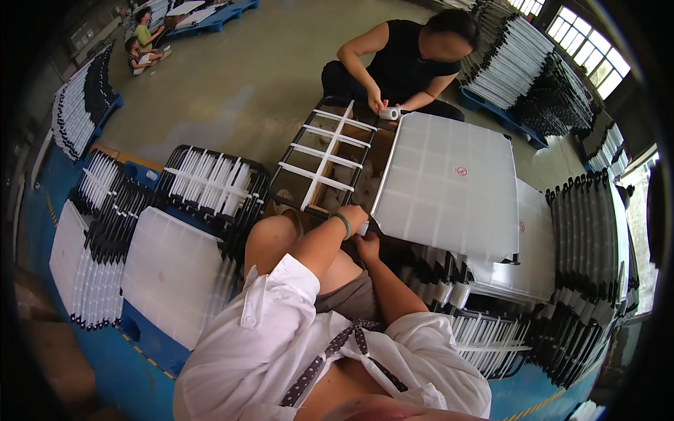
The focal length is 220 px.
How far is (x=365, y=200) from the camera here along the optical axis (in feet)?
3.152

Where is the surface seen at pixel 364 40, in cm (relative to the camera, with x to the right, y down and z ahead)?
(12.7, -71.2, 66.5)

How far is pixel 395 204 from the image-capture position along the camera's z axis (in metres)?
0.606

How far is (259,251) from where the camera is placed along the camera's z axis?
0.488 meters

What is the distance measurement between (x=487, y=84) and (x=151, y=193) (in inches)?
92.91

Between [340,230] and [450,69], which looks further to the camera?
[450,69]

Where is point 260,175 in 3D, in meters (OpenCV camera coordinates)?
(-0.295, -0.158, 0.826)

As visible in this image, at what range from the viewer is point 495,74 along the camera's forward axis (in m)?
1.064

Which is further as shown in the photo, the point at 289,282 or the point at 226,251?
the point at 226,251

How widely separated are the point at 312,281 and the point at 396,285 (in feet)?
0.765

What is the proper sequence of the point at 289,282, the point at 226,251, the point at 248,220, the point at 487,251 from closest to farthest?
the point at 289,282
the point at 487,251
the point at 226,251
the point at 248,220

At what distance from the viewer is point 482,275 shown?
1.601ft

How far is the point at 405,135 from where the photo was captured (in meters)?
0.721

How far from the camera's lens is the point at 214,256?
68.2cm

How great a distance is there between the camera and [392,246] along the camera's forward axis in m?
0.807

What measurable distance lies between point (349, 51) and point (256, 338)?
96.5 cm

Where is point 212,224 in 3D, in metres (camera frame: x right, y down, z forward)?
(-0.507, 0.042, 0.800)

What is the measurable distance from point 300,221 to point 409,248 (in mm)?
484

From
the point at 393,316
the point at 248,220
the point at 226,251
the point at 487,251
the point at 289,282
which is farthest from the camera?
the point at 248,220

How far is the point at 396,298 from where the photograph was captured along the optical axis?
437 millimetres

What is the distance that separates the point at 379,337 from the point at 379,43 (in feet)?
3.211

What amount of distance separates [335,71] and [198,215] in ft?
2.879
